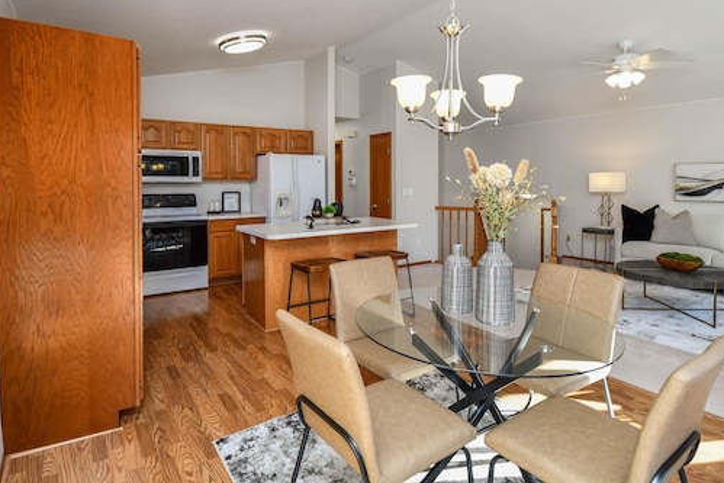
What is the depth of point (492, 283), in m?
1.961
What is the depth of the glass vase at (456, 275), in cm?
209.6
